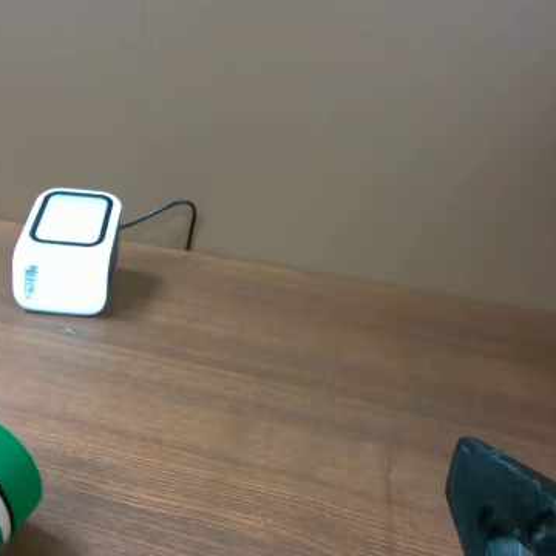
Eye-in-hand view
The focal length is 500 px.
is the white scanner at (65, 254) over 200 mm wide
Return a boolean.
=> false
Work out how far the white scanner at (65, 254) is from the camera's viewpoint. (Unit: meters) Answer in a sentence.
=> The distance between the lens and the white scanner at (65, 254) is 0.465 m.
